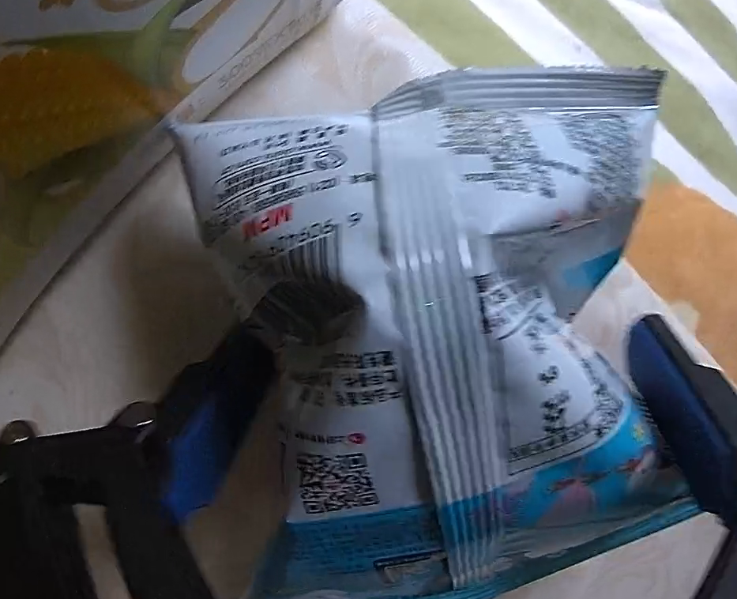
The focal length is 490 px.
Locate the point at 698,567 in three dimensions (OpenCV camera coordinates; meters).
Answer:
(0.113, 0.111, 0.131)

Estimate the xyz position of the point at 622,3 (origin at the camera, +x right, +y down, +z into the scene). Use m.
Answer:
(0.227, -0.261, 0.336)

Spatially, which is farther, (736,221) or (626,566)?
(736,221)

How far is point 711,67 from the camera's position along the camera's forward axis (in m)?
0.35

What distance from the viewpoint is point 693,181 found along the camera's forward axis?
0.31 metres

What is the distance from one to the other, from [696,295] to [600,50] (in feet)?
0.71

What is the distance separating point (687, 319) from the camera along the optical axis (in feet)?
0.86

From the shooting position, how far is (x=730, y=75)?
0.35m

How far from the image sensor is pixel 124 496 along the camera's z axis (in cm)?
6.0

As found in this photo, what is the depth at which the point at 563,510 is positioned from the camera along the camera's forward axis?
7.2 cm

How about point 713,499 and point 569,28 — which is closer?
point 713,499

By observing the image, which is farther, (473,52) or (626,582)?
(473,52)

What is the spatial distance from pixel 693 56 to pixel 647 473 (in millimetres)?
455

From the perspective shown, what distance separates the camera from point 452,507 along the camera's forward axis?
2.79 inches

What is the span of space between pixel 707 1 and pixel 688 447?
528 mm

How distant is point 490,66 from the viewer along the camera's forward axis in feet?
0.96

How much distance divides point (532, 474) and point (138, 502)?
0.06 meters

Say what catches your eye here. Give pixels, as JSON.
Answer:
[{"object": "cream tablecloth", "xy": [82, 382]}]
